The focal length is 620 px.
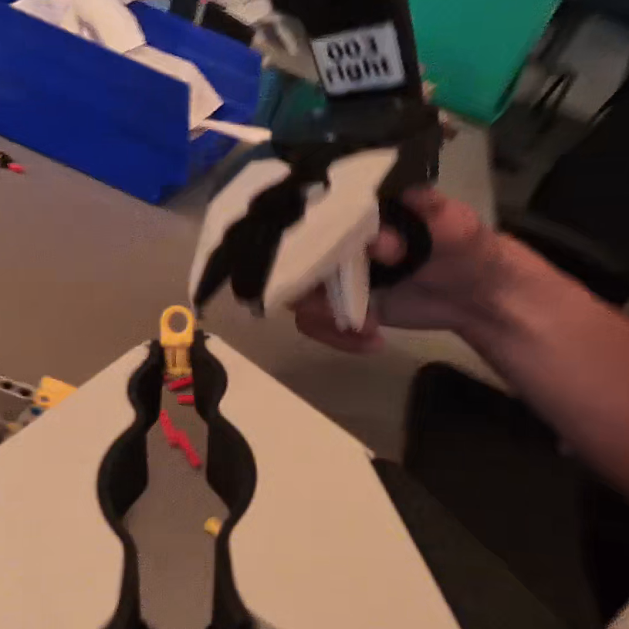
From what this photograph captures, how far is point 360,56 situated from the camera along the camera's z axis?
320 millimetres

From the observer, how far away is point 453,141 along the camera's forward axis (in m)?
1.21

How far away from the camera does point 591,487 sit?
45.4cm

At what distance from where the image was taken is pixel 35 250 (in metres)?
0.40

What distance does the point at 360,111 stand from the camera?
0.32 m

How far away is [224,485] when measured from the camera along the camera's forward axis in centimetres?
10.9

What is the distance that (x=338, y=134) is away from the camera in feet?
0.99

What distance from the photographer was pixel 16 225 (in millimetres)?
412

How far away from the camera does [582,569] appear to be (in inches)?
13.01
